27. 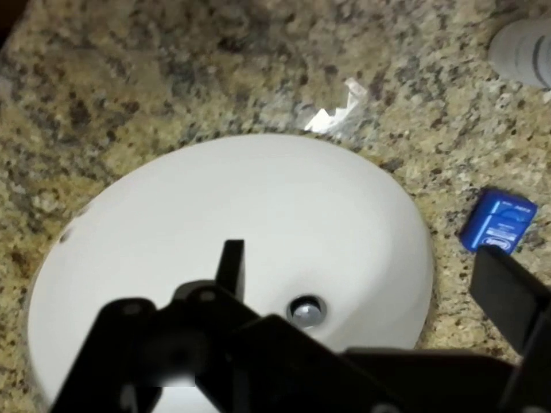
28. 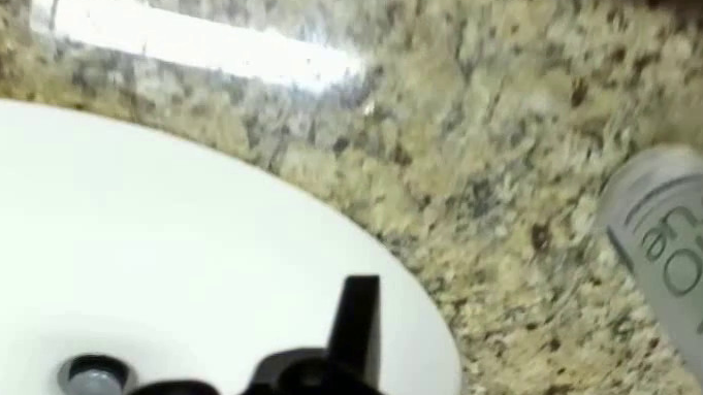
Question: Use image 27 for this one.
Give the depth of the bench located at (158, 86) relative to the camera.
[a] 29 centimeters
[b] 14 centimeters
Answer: a

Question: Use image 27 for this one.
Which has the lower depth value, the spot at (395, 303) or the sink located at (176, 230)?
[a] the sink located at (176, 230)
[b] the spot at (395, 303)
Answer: a

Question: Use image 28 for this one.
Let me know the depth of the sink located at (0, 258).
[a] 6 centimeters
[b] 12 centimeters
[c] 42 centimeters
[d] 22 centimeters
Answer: c

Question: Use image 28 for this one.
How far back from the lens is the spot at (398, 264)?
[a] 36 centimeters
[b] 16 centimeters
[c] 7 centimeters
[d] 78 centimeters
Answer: a

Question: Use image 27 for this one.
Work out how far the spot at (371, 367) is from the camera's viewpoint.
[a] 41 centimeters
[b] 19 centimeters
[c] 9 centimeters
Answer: c

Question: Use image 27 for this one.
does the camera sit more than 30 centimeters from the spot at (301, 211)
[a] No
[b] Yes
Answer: b

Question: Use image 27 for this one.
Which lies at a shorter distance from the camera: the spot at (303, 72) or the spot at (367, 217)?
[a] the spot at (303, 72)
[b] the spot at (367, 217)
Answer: a

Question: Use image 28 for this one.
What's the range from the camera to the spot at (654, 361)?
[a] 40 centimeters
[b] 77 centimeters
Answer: a

